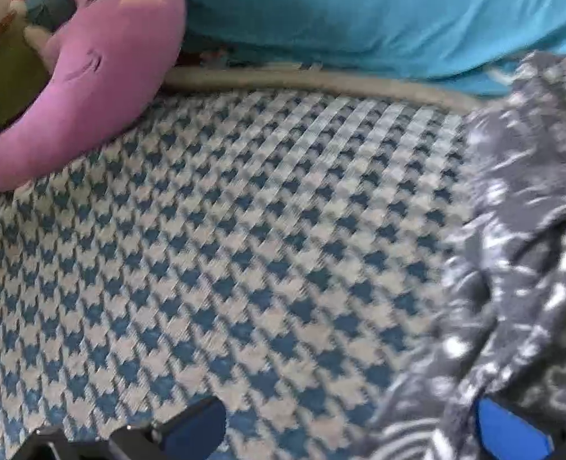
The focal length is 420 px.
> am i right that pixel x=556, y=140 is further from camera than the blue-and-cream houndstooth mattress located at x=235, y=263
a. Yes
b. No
b
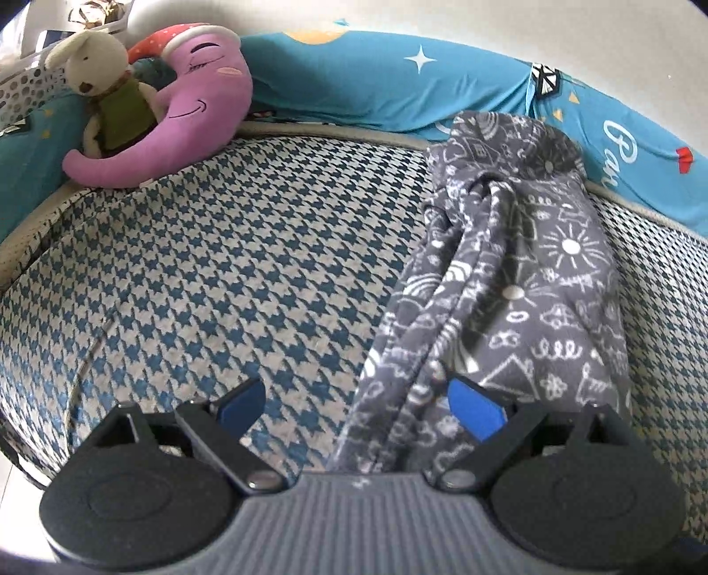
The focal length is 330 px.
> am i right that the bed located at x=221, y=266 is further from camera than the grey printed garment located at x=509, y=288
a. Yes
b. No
a
